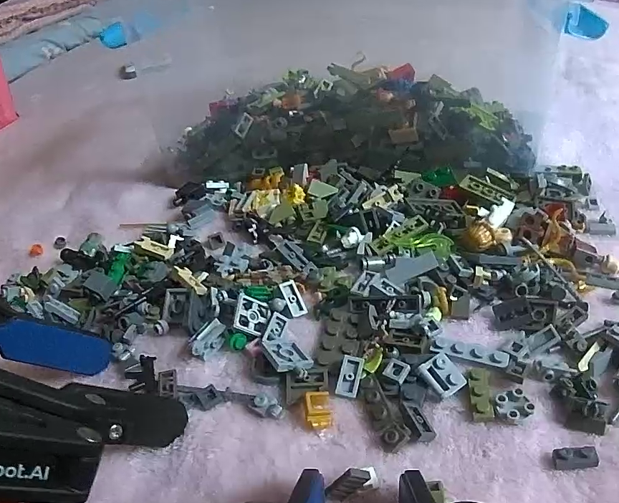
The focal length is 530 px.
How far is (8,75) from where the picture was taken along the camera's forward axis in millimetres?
974

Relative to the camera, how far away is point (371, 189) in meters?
0.301

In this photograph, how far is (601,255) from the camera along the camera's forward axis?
0.838 feet

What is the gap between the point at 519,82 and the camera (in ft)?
0.926

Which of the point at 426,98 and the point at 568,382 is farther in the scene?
the point at 426,98

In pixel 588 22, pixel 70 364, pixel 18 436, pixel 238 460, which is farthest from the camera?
pixel 588 22

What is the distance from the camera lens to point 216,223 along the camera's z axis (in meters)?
0.310

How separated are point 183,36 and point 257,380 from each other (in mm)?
206

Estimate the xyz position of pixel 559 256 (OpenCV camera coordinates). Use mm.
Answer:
(129, -1, 258)

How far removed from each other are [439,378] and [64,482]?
140 millimetres

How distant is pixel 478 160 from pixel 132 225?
0.215 meters

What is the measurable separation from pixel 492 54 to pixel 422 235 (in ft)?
0.371

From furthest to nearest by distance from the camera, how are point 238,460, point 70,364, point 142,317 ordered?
1. point 142,317
2. point 70,364
3. point 238,460

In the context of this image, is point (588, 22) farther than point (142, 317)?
Yes

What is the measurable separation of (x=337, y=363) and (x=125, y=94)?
19.68 inches

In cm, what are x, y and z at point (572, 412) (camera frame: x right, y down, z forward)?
(10.0, 5.9, 18.0)

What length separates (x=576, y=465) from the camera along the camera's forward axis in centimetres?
15.9

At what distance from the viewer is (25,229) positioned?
1.137ft

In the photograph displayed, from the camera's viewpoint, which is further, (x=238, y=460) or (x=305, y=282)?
(x=305, y=282)

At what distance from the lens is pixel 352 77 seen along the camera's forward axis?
298mm

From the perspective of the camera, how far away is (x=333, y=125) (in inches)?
12.53

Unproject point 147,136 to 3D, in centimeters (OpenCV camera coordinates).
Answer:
(-14.4, -10.6, 45.4)

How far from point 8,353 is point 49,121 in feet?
1.523
